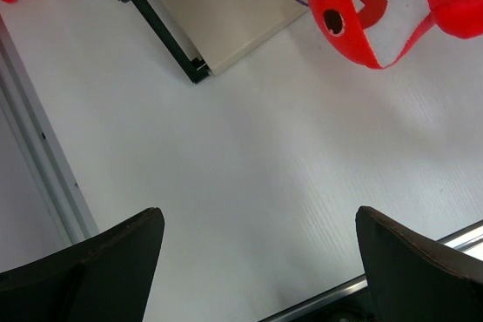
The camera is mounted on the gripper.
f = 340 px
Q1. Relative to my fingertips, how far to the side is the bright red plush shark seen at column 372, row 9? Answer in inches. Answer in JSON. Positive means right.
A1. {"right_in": 3.3}

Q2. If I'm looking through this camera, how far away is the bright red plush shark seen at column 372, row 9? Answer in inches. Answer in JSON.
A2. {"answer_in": 9.9}

